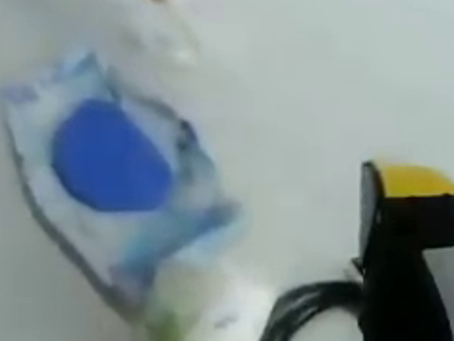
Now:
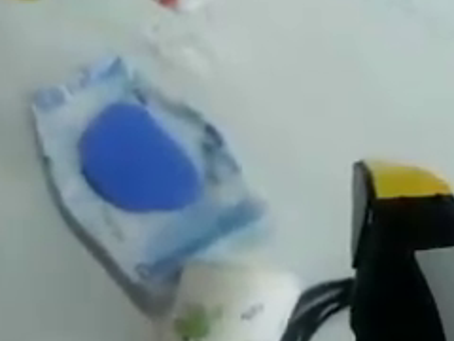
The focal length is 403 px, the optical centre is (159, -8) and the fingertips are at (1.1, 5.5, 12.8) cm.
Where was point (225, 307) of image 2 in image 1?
[199, 313]
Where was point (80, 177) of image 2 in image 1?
[53, 175]
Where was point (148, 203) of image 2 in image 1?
[121, 203]
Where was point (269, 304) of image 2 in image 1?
[244, 309]
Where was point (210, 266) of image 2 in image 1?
[185, 269]
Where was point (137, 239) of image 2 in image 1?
[110, 240]
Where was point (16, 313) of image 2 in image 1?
out of view
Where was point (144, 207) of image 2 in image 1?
[117, 207]
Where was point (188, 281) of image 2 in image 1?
[161, 285]
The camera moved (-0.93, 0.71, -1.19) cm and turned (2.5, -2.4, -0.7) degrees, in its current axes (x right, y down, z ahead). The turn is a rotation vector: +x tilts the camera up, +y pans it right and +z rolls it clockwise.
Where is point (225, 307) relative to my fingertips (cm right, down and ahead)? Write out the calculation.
In image 1: (199, 313)
Lens distortion: too large to triangulate
Depth by eye ≈ 14.6 cm
Right of the camera ≈ 3.1 cm
Down from the camera ≈ 15.0 cm
From the fingertips = (right, down, depth) - fingertips = (3.1, 15.0, 14.6) - (1.1, 5.5, 12.8) = (2.0, 9.5, 1.8) cm
Would the fingertips close on that exact spot? no
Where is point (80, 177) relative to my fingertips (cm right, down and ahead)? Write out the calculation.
In image 1: (53, 175)
Lens distortion: too large to triangulate
Depth by eye ≈ 27.4 cm
Right of the camera ≈ -5.9 cm
Down from the camera ≈ 13.8 cm
From the fingertips = (right, down, depth) - fingertips = (-5.9, 13.8, 27.4) - (1.1, 5.5, 12.8) = (-7.0, 8.3, 14.6) cm
Would the fingertips close on that exact spot? no
